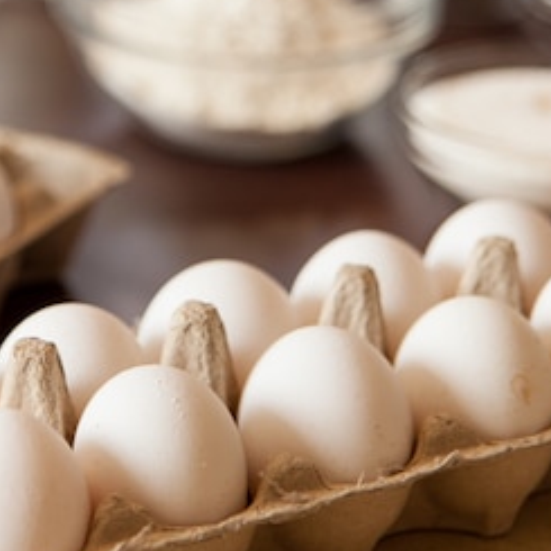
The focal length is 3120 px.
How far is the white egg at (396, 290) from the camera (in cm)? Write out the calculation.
Opposite edges: (307, 261), (431, 306)
Real span ≈ 3.7 cm
Apparent span = √((431 − 307)² + (306 − 261)²) = 132 px
Distance from the camera = focal length × real span / apparent span = 3120 × 3.7 / 132 = 87.5 cm
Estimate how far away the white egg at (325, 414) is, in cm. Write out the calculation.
Opposite edges: (237, 416), (412, 416)
Real span ≈ 4.5 cm
Apparent span = 412 − 237 = 175 px
Distance from the camera = focal length × real span / apparent span = 3120 × 4.5 / 175 = 80.2 cm
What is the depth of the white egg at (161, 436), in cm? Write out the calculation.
Opposite edges: (73, 446), (244, 447)
Real span ≈ 4.2 cm
Apparent span = √((244 − 73)² + (447 − 446)²) = 171 px
Distance from the camera = focal length × real span / apparent span = 3120 × 4.2 / 171 = 76.6 cm
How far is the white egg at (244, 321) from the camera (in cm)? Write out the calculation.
Opposite edges: (157, 291), (288, 331)
Real span ≈ 3.7 cm
Apparent span = √((288 − 157)² + (331 − 291)²) = 137 px
Distance from the camera = focal length × real span / apparent span = 3120 × 3.7 / 137 = 84.3 cm
